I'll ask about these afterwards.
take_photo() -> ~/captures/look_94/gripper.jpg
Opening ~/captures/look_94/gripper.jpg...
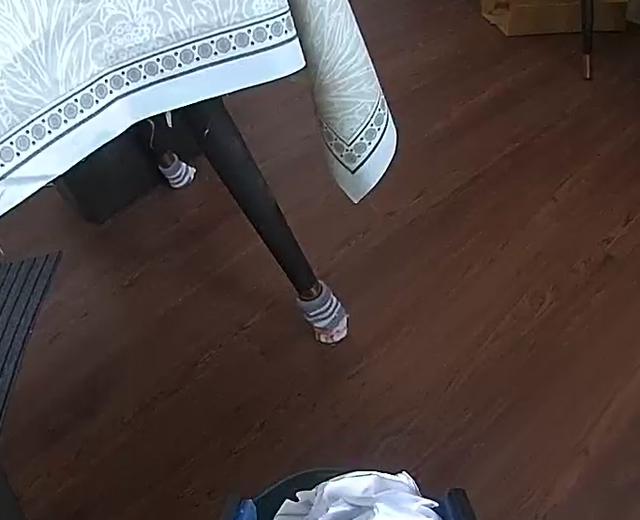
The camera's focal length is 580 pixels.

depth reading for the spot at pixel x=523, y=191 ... 0.960 meters.
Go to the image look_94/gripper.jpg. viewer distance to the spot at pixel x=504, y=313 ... 0.780 meters.
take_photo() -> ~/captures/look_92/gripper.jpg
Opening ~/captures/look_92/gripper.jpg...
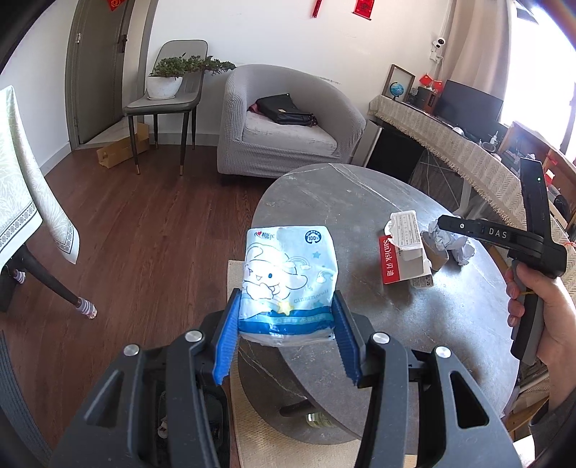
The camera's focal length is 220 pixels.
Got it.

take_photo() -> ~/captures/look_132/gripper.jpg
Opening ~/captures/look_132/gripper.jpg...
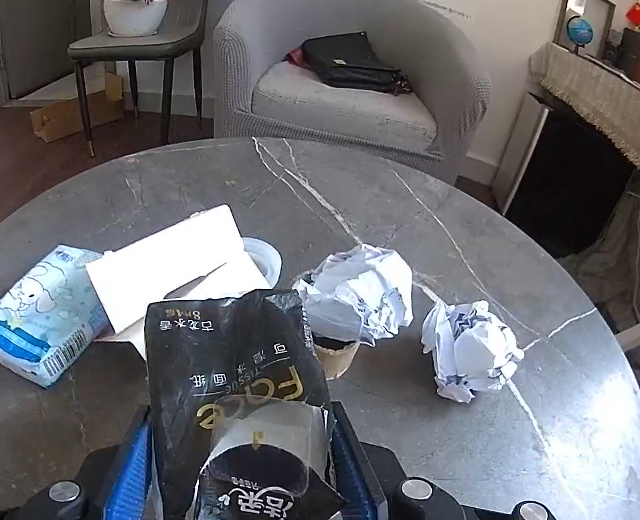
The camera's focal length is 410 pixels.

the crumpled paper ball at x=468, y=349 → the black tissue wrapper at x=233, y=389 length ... 0.125 meters.
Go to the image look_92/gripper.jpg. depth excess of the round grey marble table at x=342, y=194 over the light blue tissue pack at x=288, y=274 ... 0.187 meters.
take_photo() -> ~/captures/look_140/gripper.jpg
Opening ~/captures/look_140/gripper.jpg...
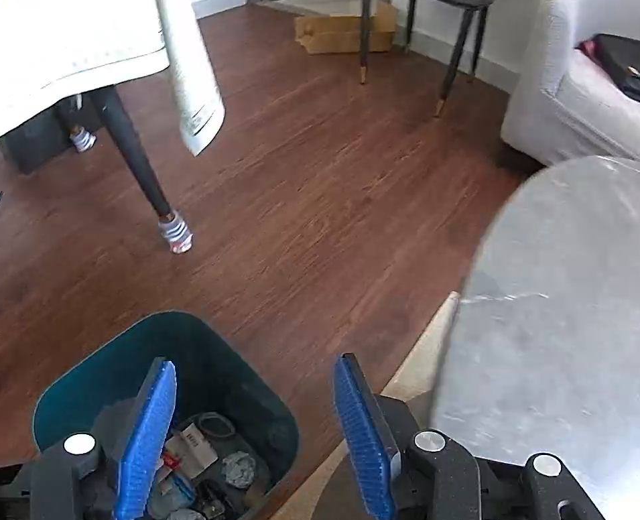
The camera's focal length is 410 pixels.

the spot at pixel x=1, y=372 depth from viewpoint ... 0.593 meters.
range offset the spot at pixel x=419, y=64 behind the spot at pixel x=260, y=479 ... 0.982 meters.
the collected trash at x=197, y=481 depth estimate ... 0.535 meters.
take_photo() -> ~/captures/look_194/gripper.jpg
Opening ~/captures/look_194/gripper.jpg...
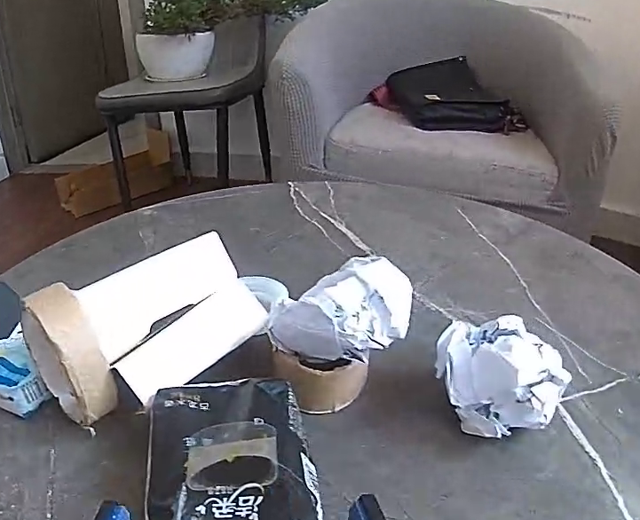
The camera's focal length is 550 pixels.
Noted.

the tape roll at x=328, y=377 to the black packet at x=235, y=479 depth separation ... 0.058 meters.
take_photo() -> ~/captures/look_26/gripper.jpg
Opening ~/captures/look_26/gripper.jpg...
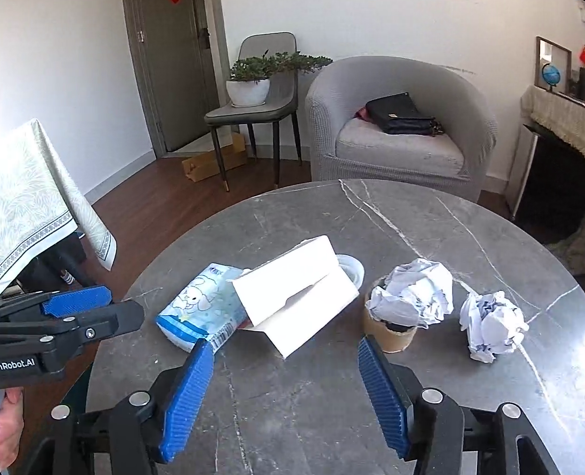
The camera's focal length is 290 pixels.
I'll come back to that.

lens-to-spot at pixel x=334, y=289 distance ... 0.195 meters.
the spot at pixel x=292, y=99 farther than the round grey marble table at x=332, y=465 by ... 1.247 meters.
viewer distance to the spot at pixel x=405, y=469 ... 0.114 meters.
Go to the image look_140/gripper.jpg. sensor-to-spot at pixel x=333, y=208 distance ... 0.944 meters.
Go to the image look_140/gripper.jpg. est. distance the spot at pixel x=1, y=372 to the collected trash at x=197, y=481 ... 0.448 meters.
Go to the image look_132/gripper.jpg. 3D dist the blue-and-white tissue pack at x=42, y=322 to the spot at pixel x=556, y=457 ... 0.273 meters.
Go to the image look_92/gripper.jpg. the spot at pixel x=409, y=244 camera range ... 0.183 meters.
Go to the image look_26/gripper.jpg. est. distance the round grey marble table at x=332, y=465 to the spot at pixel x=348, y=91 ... 1.309 meters.
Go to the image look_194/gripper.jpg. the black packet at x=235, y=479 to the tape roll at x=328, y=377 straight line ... 0.068 meters.
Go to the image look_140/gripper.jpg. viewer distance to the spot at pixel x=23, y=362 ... 0.618 meters.
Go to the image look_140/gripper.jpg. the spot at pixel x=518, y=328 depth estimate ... 0.157 meters.
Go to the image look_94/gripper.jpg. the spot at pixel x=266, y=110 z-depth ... 1.319 meters.
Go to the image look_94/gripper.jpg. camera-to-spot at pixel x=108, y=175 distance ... 1.077 meters.
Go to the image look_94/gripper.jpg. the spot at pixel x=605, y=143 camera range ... 1.031 meters.
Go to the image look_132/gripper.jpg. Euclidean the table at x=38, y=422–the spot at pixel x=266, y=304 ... 0.121 meters.
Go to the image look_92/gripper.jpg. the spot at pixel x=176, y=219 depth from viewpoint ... 0.912 meters.
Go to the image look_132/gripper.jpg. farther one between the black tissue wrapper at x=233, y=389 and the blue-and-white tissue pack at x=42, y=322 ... The blue-and-white tissue pack.
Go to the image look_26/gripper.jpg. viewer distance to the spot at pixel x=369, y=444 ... 0.131 meters.
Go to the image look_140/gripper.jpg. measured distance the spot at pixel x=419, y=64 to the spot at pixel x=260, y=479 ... 1.584 meters.
